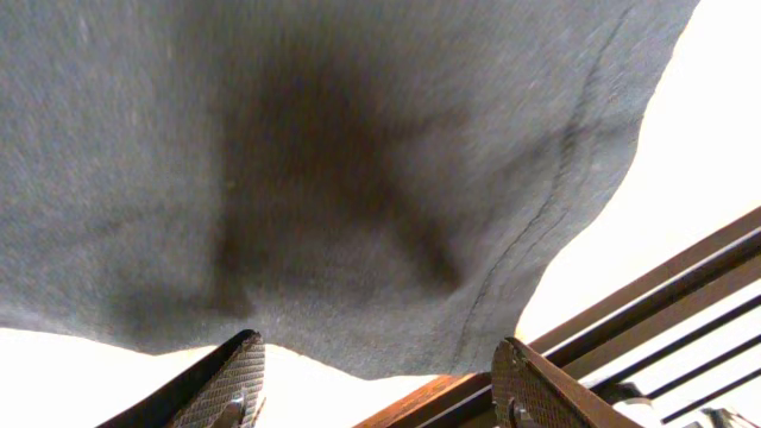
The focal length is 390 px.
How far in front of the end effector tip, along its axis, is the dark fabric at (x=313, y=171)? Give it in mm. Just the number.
12
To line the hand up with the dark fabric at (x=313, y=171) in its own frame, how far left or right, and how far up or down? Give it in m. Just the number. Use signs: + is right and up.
(-0.015, 0.042)
